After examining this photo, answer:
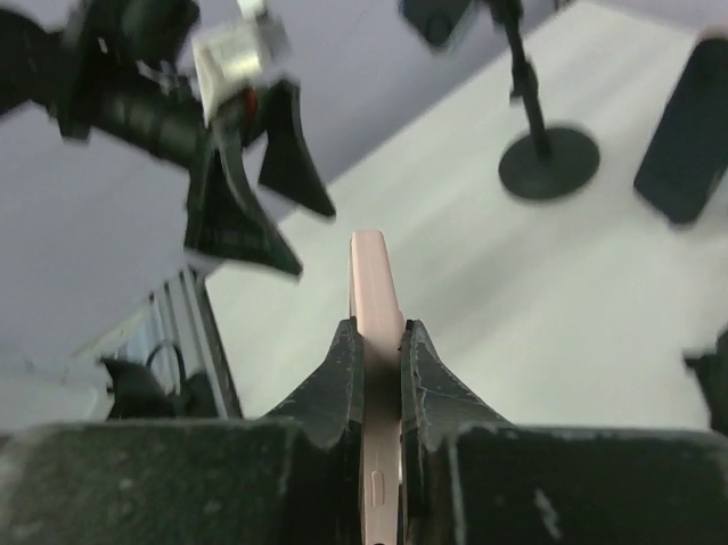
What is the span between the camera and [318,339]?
0.576 meters

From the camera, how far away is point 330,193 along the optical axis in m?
0.716

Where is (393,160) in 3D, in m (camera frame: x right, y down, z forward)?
(0.043, -0.156, 0.691)

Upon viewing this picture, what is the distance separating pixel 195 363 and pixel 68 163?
0.972ft

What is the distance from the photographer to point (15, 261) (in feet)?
2.236

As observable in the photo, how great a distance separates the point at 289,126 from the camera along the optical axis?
411 millimetres

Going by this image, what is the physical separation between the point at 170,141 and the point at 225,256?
88mm

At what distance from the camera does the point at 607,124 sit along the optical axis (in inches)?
21.53

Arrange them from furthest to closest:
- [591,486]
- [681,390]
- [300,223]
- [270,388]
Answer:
[300,223] → [270,388] → [681,390] → [591,486]

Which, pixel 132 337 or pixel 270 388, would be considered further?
pixel 132 337

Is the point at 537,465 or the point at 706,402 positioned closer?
the point at 537,465

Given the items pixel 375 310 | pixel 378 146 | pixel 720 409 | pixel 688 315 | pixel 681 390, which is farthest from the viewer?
pixel 378 146

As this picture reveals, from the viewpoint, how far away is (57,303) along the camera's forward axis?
745mm

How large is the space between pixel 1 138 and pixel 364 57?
1.494 ft

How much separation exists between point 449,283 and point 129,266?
1.630 feet

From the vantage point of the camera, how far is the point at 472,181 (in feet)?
1.962

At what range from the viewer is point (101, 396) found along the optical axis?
0.444 m

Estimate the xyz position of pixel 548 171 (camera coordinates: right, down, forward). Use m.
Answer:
(0.204, -0.112, 0.532)

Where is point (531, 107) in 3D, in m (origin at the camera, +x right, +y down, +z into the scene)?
(0.167, -0.164, 0.481)

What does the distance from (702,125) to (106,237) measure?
2.360 feet

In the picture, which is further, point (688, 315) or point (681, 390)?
point (688, 315)

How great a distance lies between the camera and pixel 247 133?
1.228 ft

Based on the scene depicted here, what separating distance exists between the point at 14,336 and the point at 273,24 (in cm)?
67.9
